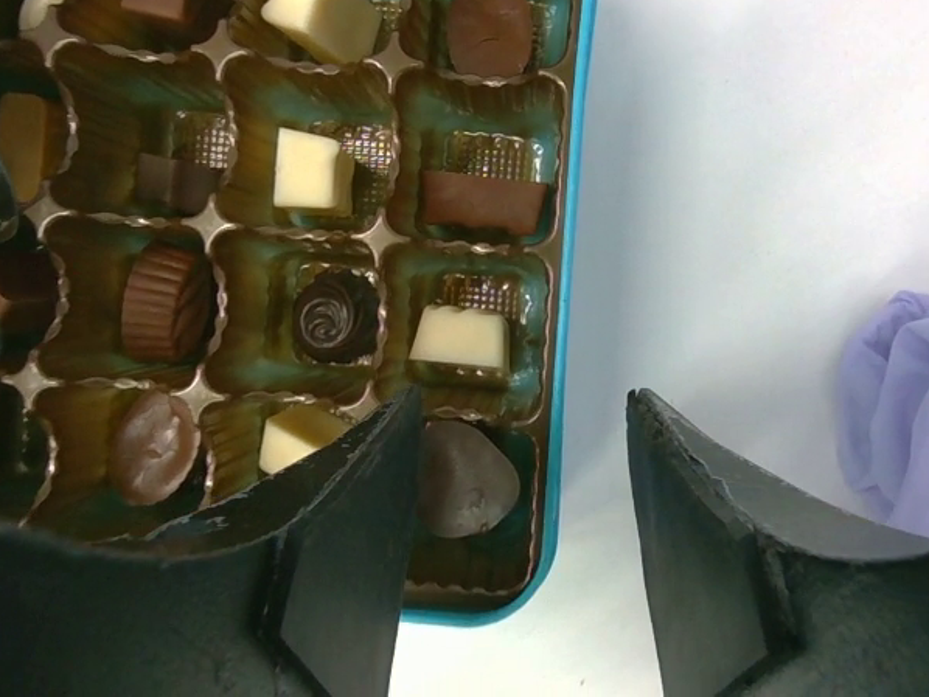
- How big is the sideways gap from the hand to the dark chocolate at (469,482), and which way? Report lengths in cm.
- Should be 1.5 cm to the left.
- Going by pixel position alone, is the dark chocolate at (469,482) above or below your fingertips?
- The dark chocolate at (469,482) appears below the fingertips in the shot.
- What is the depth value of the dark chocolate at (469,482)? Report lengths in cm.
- Roughly 19.0 cm from the viewpoint.
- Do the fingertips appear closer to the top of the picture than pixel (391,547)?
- Yes.
